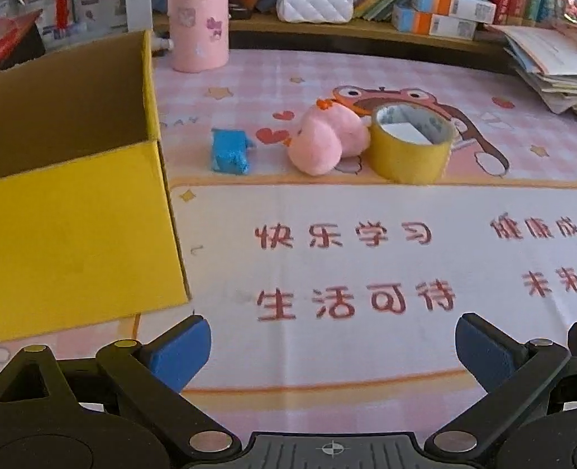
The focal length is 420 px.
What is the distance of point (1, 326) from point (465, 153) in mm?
448

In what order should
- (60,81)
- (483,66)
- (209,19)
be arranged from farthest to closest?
(483,66)
(209,19)
(60,81)

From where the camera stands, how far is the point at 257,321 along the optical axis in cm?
25.5

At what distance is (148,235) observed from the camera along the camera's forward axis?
0.705ft

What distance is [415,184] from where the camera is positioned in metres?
0.365

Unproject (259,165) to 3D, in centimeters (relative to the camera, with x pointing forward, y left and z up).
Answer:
(37.8, 2.7, 6.2)

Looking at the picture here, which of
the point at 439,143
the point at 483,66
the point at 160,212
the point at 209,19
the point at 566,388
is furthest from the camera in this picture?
the point at 483,66

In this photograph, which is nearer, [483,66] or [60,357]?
[60,357]

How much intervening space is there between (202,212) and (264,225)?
2.04 inches

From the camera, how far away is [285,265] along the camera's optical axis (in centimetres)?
29.0

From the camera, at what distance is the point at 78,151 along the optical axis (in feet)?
1.227

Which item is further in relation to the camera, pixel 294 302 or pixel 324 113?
pixel 324 113

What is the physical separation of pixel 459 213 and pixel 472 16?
0.482 m

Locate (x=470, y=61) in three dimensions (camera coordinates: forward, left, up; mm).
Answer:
(651, -322, 312)

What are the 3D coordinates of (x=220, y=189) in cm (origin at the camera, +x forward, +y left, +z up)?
(35.1, 5.8, 3.8)

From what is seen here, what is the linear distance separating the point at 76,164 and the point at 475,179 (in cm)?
35.0

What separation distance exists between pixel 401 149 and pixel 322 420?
23.6cm

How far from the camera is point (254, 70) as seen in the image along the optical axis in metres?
0.553

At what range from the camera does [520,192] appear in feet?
1.205

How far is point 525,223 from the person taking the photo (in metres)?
0.332

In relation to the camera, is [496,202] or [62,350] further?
[496,202]

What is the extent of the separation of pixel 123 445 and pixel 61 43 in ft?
2.738

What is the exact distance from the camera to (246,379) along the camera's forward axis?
0.741 ft
